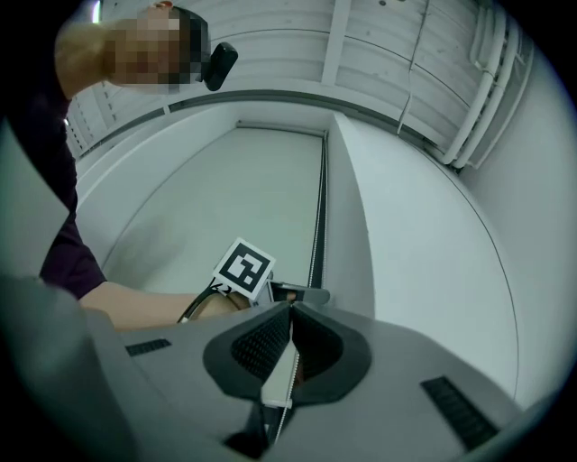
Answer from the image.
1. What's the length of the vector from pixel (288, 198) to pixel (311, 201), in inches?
approx. 3.7 inches
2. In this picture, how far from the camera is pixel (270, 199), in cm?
approx. 51.0 centimetres
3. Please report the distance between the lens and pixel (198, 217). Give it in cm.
approx. 43.0 centimetres
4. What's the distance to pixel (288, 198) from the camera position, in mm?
approx. 521 millimetres
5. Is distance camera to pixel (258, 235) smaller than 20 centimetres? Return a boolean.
false
